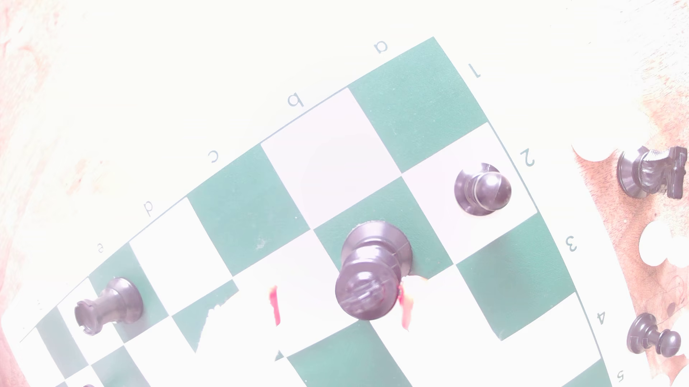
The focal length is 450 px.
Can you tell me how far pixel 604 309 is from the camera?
154mm

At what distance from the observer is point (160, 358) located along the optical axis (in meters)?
0.171

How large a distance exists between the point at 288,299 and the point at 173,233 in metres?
0.055

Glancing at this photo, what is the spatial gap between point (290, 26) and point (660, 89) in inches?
6.40

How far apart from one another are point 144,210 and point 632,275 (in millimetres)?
210

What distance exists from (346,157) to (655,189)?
0.391ft

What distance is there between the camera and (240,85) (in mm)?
162

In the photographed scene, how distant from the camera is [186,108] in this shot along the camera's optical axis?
0.539 feet

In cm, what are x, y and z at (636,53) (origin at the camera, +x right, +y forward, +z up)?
(12.0, 14.7, 6.6)

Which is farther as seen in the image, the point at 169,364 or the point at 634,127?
the point at 169,364

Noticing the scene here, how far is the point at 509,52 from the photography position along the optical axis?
0.499 feet

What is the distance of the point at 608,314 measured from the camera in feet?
0.505

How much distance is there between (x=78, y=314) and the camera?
0.457 ft

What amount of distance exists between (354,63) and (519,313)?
0.114 m

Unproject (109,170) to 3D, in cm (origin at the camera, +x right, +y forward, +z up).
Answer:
(-11.4, 16.9, 1.4)

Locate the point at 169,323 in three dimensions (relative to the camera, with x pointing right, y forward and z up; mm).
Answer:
(-83, 170, -53)

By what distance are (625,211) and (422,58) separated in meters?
0.103

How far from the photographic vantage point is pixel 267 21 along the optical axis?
159mm

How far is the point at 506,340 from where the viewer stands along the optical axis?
0.518ft
